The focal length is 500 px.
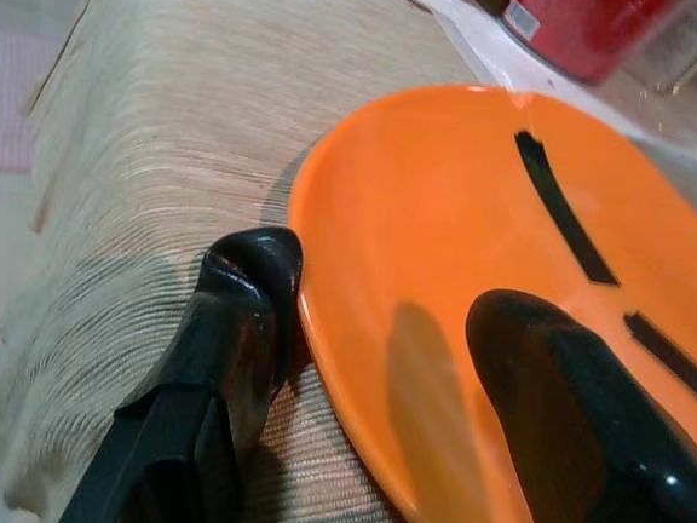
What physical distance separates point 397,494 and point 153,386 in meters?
0.048

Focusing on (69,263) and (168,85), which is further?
(168,85)

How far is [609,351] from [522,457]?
24mm

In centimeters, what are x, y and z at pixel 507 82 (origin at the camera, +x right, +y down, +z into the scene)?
(10.0, -11.2, 30.8)

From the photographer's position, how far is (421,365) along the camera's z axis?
120mm

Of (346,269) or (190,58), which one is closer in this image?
(346,269)

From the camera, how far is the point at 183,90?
0.505ft

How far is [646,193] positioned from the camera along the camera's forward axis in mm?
234

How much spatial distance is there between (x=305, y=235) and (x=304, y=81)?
0.092m

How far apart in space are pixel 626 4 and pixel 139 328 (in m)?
0.385

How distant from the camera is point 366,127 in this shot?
0.540 ft

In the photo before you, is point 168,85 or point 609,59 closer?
point 168,85

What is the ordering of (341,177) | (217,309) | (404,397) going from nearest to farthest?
(217,309)
(404,397)
(341,177)

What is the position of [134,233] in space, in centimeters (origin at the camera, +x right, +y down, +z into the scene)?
(-5.1, -0.7, 11.4)

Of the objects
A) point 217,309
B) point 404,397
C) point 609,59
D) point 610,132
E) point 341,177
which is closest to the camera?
point 217,309

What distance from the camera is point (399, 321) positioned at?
12.6 cm

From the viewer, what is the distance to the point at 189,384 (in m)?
0.065

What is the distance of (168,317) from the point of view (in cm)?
10.0

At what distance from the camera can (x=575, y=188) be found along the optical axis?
0.224 metres

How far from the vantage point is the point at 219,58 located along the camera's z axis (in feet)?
0.568

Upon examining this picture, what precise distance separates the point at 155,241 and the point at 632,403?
0.324 ft

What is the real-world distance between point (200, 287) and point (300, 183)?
0.150 feet

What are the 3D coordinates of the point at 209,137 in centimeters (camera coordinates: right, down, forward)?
(-4.1, -3.7, 14.4)
